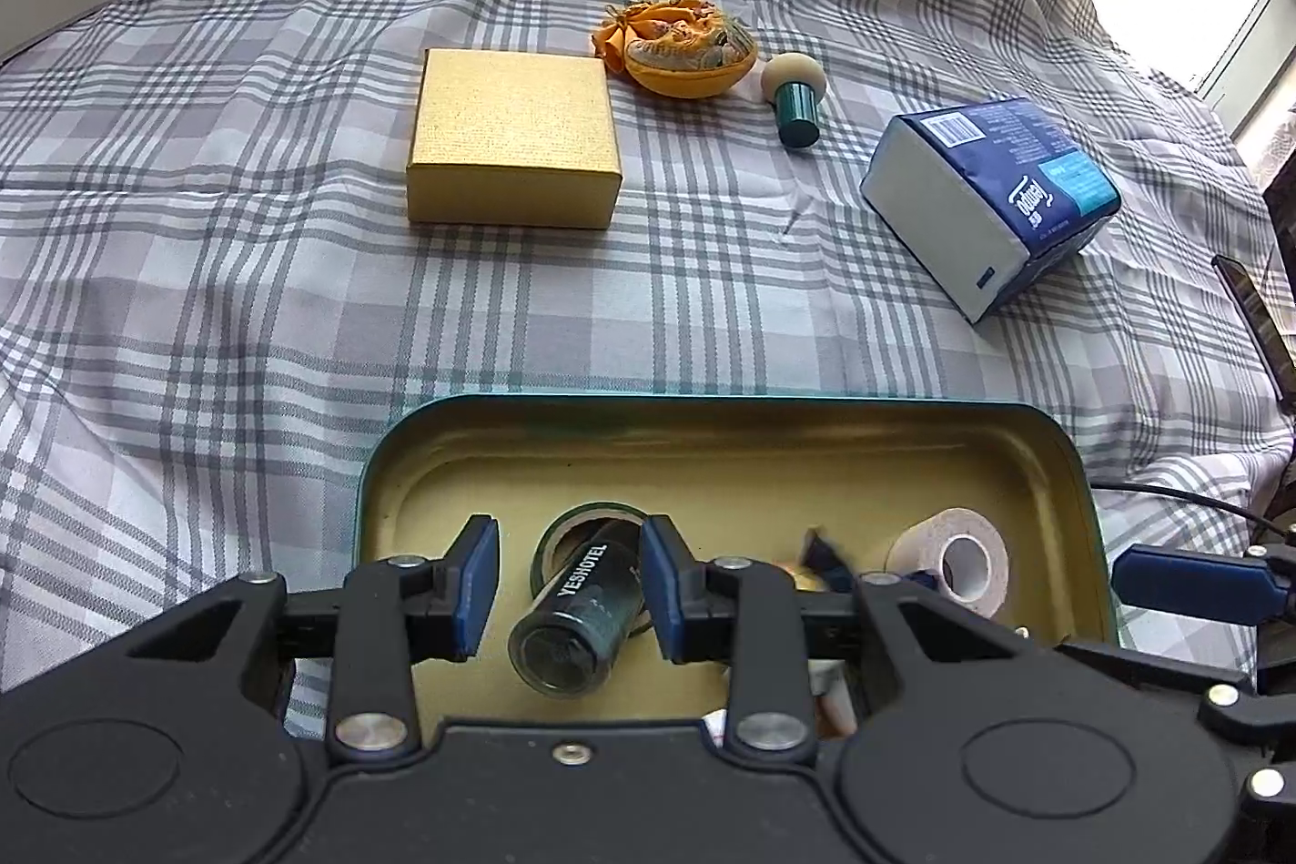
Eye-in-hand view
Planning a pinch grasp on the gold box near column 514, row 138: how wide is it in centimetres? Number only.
8.4
